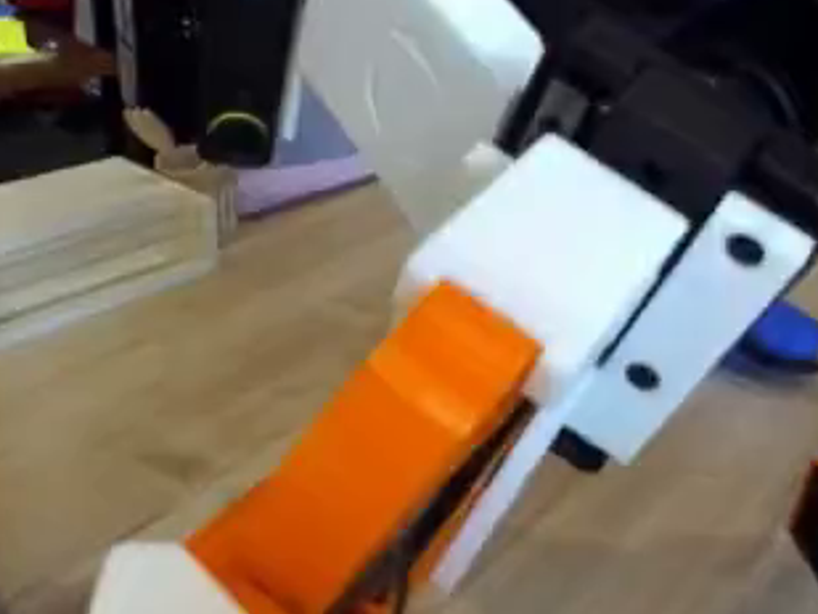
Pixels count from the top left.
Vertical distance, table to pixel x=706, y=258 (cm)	21.9
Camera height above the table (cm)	29.3
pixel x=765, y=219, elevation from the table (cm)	22.9
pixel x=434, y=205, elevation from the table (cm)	20.1
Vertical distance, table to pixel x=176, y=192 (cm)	5.0
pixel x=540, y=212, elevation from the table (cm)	23.1
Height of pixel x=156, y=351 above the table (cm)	0.0
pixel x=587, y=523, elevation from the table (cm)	0.0
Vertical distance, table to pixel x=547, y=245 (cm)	22.9
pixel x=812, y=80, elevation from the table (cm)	22.9
